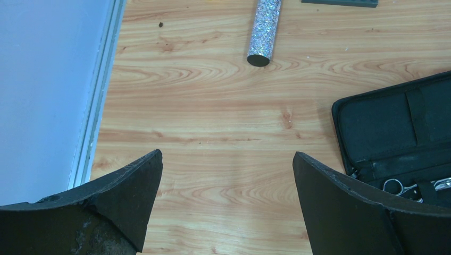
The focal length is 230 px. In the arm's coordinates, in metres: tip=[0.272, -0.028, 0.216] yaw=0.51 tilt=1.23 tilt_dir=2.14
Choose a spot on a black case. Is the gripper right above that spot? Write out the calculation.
Black case: at (392, 120)
Where the gripper would land: (247, 185)
Gap right in the picture ≈ 0.203 m
Gap up in the picture ≈ 0.084 m
Picture right, in the arm's axes = (cos(yaw), sin(yaw)) = (cos(0.51), sin(0.51)) = (0.873, 0.488)
Picture up, in the arm's axes = (-sin(yaw), cos(yaw)) = (-0.488, 0.873)
Move = gap right × picture right + gap up × picture up = 0.203 × (0.873, 0.488) + 0.084 × (-0.488, 0.873) = (0.136, 0.172) m
New position = tip + move = (0.272, -0.028) + (0.136, 0.172) = (0.408, 0.144) m
Length of the move = √(0.136² + 0.172²) = 0.219 m
Lined up (within 0.02 m)? 0.219 ≥ 0.02, so no
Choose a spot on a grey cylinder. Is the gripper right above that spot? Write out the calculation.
Grey cylinder: at (259, 53)
Where the gripper would land: (247, 185)
Gap right in the picture ≈ 0.024 m
Gap up in the picture ≈ 0.199 m
Picture right, in the arm's axes = (cos(yaw), sin(yaw)) = (cos(0.51), sin(0.51)) = (0.873, 0.488)
Picture up, in the arm's axes = (-sin(yaw), cos(yaw)) = (-0.488, 0.873)
Move = gap right × picture right + gap up × picture up = 0.024 × (0.873, 0.488) + 0.199 × (-0.488, 0.873) = (-0.076, 0.185) m
New position = tip + move = (0.272, -0.028) + (-0.076, 0.185) = (0.196, 0.157) m
Length of the move = √((-0.076)² + 0.185²) = 0.200 m
Lined up (within 0.02 m)? 0.200 ≥ 0.02, so no
